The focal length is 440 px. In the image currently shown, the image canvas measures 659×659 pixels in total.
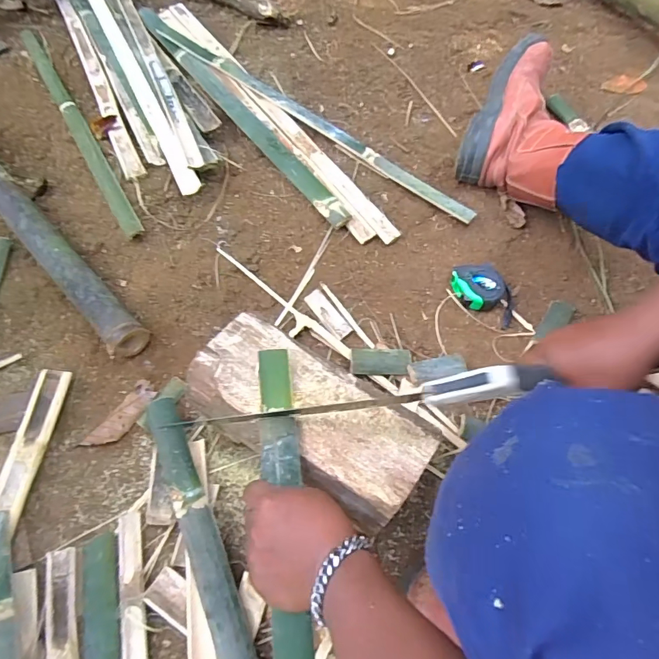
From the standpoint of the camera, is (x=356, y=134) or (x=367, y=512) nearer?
(x=367, y=512)

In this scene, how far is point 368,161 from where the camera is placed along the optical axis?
778 mm

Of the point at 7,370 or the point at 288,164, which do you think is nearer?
the point at 7,370

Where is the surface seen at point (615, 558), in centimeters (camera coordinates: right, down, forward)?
(9.6, 7.7, 14.8)

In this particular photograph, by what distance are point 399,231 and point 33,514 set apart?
645 mm

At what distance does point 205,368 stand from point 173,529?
8.36 inches

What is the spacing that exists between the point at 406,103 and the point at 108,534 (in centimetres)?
86.9

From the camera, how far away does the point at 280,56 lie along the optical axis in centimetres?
93.1

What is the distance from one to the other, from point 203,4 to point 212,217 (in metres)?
0.76

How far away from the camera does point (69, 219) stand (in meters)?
0.74

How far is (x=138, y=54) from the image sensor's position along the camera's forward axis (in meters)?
0.92

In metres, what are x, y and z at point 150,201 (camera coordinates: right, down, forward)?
(-0.297, -0.212, 0.729)

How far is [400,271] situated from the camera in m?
0.68

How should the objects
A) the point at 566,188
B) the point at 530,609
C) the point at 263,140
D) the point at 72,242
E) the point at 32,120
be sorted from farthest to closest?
1. the point at 32,120
2. the point at 263,140
3. the point at 72,242
4. the point at 566,188
5. the point at 530,609

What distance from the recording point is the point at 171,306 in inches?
25.71

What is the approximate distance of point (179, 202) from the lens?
0.73m

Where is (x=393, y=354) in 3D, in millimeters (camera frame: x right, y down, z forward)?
(89, 35, 610)

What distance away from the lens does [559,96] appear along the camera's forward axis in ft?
2.90

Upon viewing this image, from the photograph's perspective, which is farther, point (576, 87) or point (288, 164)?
point (576, 87)

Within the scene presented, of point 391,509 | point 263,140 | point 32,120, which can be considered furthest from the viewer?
point 32,120

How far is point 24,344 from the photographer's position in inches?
25.20

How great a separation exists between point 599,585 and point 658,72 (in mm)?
1189
